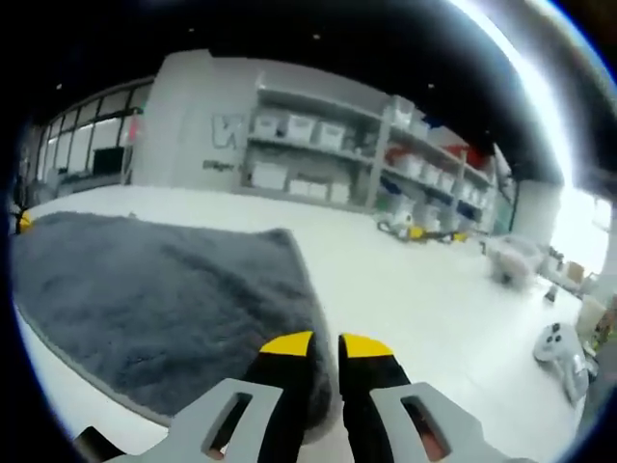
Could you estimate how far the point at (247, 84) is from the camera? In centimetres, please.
approx. 205.0 centimetres
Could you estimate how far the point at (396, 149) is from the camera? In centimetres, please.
approx. 282.3 centimetres
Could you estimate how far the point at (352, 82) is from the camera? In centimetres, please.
approx. 239.4 centimetres
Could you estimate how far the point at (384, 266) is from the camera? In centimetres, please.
approx. 37.8 centimetres
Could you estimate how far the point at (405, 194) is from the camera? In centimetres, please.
approx. 315.0 centimetres
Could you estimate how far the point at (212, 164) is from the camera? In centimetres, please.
approx. 229.4 centimetres
